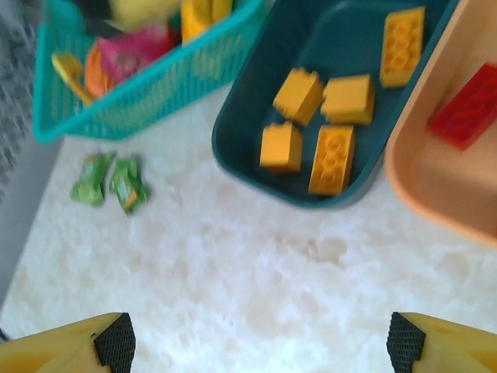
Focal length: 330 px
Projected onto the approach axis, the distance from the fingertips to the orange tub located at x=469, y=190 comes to 17.5 centimeters.
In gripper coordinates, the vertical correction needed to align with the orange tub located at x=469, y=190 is 3.3 centimeters down.
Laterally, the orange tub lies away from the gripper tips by 17.1 centimeters to the right.
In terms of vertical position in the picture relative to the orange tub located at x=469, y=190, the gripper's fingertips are further down.
